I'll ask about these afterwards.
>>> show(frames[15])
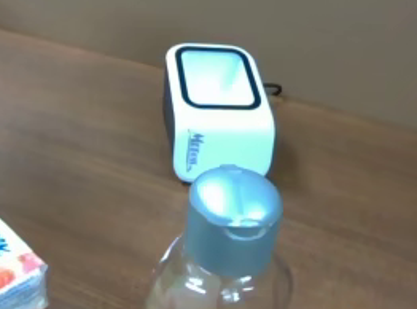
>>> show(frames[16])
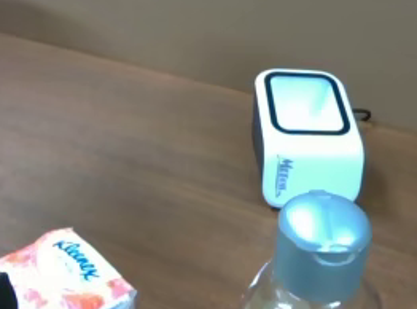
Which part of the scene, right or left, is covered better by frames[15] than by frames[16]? Right.
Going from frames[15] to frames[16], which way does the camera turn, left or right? Left.
